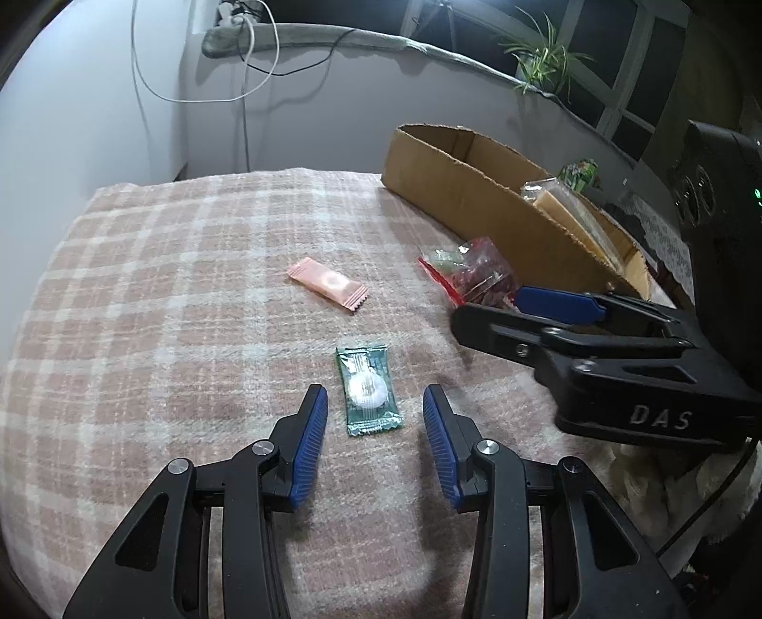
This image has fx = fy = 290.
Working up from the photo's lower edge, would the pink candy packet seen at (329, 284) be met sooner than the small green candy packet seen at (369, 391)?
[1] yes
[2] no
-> 2
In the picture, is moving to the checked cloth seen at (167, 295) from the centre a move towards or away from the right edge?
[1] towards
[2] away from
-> 2
